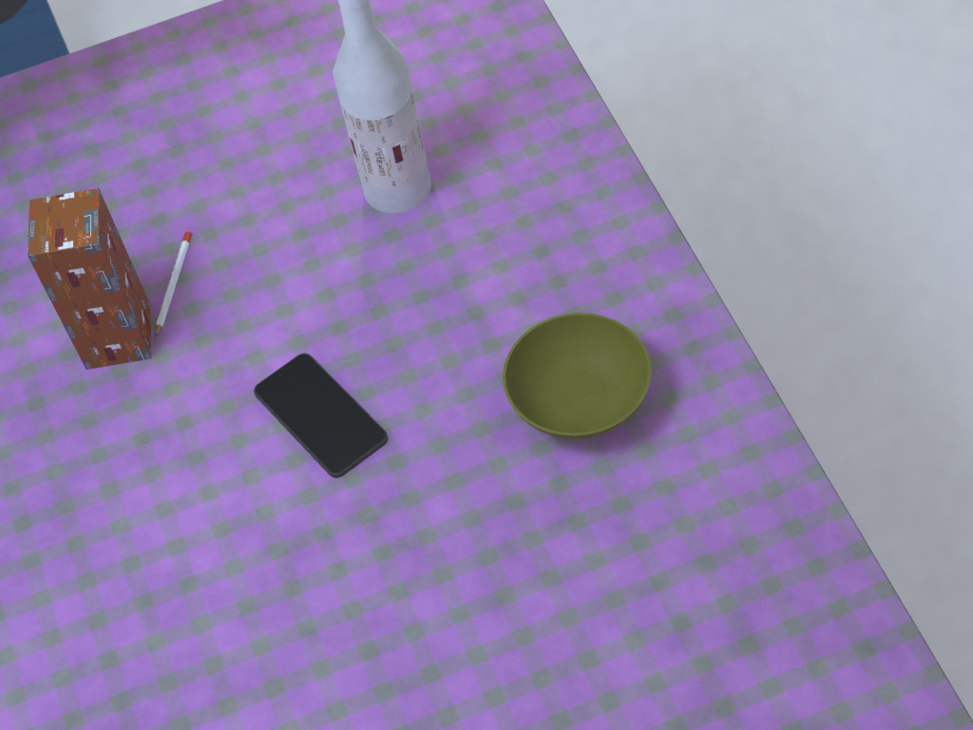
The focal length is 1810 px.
<question>how far away is the bowl at pixel x=577, y=375 from the box at pixel x=89, y=278
I need it in meters. Round it. Reply in plain English.</question>
<answer>That's roughly 0.5m.</answer>
<question>Say whether the box at pixel x=89, y=278 is located less than 1m from the camera that shot this.</question>
<answer>No.</answer>
<question>Give an estimate of the distance between the pencil at pixel x=173, y=281 and the spot at pixel x=358, y=413. I need it in meters. Round it. Reply in plain English.</question>
<answer>Roughly 0.3m in a straight line.</answer>
<question>Straight-line distance, the spot at pixel x=205, y=170 to the spot at pixel x=363, y=423 (meters)? Round it. Reply in plain English.</question>
<answer>0.4m or so.</answer>
<question>how far away is the bowl at pixel x=577, y=375 from the camera in this shot
I need it in meters. Round it. Reply in plain English.</question>
<answer>About 1.8m from the camera.</answer>
<question>What distance separates the pencil at pixel x=173, y=281 from the camera (meters)? Round it. Reply in plain English.</question>
<answer>The depth is 2.0m.</answer>
